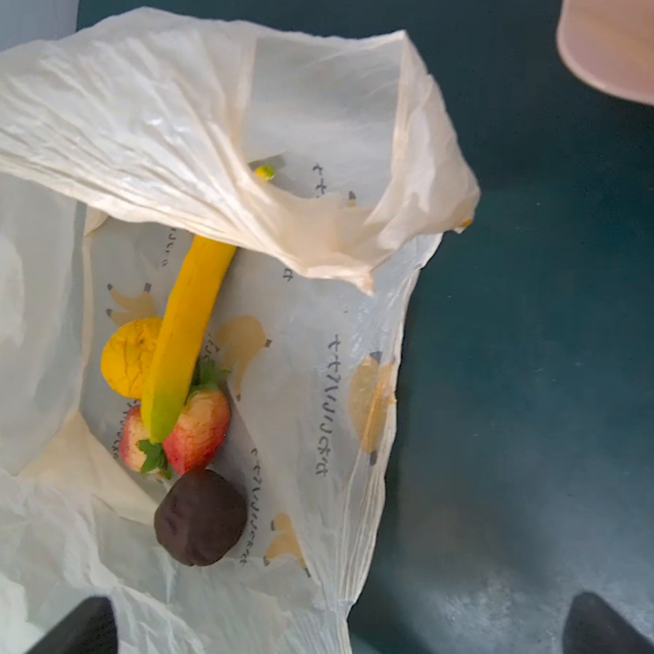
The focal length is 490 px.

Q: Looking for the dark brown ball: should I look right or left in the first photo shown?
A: Left
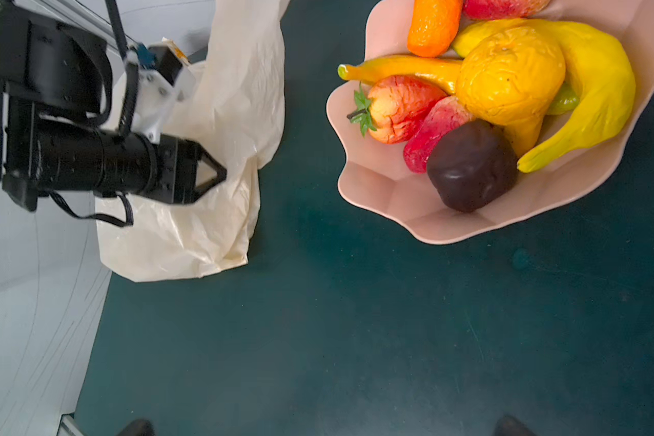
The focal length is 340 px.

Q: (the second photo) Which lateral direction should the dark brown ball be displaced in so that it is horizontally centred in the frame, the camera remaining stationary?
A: Left
